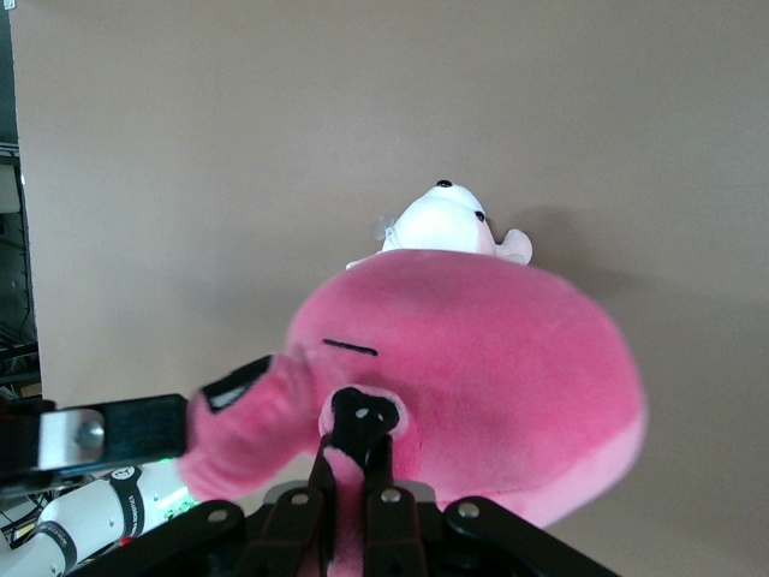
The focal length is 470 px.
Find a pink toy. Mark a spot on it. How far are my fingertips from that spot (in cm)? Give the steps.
Where the fingertips would meet: at (356, 459), depth ≈ 16.4 cm
Pink toy: at (508, 375), depth ≈ 18.6 cm
Forward = object depth - fingertip depth = 18.6 - 16.4 = 2.2 cm
Right of the fingertips ≈ 5.9 cm
Down from the fingertips ≈ -2.6 cm
Straight-line distance = √(forward² + right² + down²) = √(2.2² + 5.9² + (-2.6)²) = 6.8 cm
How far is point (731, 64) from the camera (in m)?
0.401
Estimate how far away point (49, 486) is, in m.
0.166
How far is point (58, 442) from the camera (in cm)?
16.5
